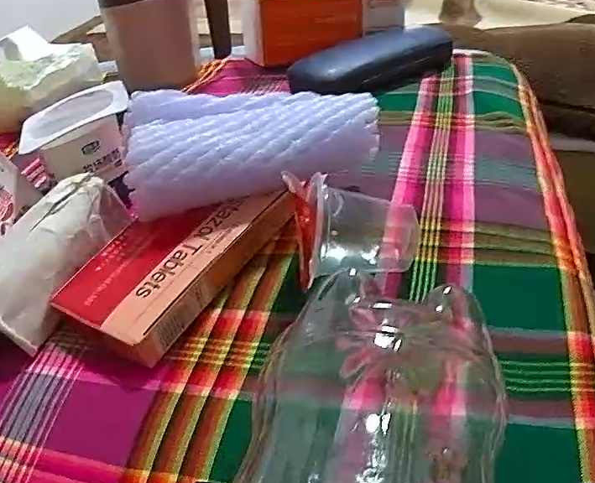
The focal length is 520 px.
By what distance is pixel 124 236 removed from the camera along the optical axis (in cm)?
22.5

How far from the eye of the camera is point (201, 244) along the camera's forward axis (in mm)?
210

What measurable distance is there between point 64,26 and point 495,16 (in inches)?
60.08

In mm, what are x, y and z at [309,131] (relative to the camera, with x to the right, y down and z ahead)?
(4, -48, 220)

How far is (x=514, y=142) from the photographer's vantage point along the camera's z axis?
284 mm

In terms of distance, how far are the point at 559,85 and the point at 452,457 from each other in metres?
0.577

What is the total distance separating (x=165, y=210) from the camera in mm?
217

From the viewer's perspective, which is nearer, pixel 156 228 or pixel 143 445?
pixel 143 445

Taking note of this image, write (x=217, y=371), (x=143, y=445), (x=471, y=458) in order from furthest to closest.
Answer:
(x=217, y=371), (x=143, y=445), (x=471, y=458)

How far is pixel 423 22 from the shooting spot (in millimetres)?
836

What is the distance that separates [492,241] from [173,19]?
1.084ft

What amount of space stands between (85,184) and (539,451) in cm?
21.4

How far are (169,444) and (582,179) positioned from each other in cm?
58.3

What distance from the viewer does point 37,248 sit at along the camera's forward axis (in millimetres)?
204

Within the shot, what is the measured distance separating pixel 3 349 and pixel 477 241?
8.42 inches

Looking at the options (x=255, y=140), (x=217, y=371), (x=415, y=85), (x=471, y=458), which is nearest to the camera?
(x=471, y=458)

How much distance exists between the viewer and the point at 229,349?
18.4cm

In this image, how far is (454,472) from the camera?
94 millimetres

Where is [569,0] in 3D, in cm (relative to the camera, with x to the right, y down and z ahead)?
(64.2, -66.3, 109.8)

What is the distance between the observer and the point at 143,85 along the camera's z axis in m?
0.432

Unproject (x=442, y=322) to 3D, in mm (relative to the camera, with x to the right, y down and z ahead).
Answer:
(37, 20, 128)

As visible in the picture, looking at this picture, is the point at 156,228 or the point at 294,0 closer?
the point at 156,228

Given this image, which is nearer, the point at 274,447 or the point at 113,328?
the point at 274,447
